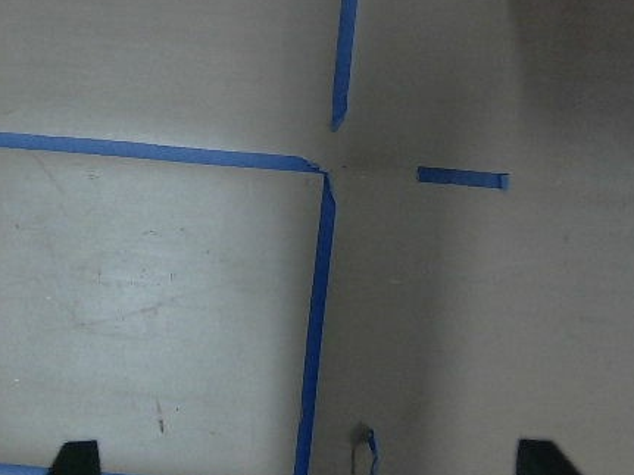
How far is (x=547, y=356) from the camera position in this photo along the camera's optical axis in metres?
0.49

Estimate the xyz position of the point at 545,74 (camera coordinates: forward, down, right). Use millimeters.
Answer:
(447, -105, 146)

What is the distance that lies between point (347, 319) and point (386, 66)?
0.17 metres

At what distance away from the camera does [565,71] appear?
17.60 inches

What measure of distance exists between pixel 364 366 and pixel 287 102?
190mm

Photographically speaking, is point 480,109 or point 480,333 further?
point 480,333

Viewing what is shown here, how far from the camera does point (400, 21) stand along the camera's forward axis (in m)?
0.43

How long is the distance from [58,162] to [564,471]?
386 millimetres

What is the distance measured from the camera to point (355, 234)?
1.517 ft

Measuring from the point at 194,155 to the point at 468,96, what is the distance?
182 mm

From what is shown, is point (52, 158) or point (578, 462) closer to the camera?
point (52, 158)

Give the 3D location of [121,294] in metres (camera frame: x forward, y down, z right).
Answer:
(0.462, 0.040, -0.134)

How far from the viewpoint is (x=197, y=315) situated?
0.47 metres

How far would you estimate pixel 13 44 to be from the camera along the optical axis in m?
0.42

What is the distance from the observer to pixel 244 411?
1.592ft

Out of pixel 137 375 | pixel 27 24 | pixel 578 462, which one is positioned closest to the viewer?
pixel 27 24

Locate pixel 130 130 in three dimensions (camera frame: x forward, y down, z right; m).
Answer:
(0.438, -0.071, -0.123)

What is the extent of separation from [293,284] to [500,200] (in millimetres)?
149

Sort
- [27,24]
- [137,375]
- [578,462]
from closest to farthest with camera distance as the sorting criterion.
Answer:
[27,24]
[137,375]
[578,462]

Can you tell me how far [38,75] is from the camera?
1.400ft

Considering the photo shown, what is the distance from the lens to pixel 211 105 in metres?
0.44

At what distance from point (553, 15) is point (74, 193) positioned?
0.33 meters

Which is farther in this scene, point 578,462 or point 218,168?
point 578,462
